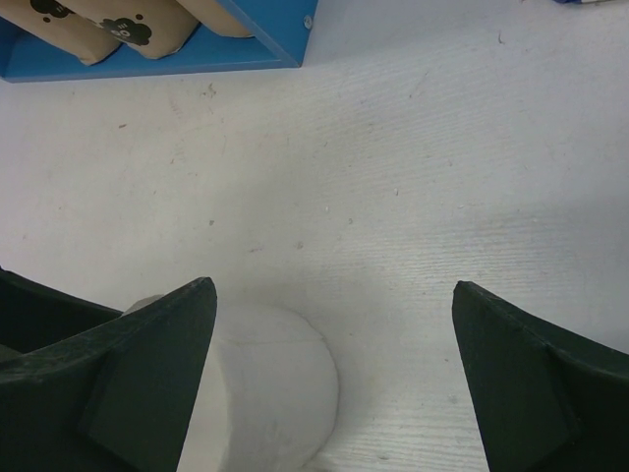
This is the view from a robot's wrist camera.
> What's the depth to the spot at pixel (315, 232)? I need it in centimetres. Use a full sentence.
The depth at the spot at pixel (315, 232) is 30.9 cm.
> Are the camera and the spot at pixel (598, 64) separated by more than 11 cm? Yes or no?
Yes
> camera to the spot at pixel (223, 293) distance pls
I need it in centimetres. Use a full sentence.
From the lens, the spot at pixel (223, 293) is about 34.5 cm away.
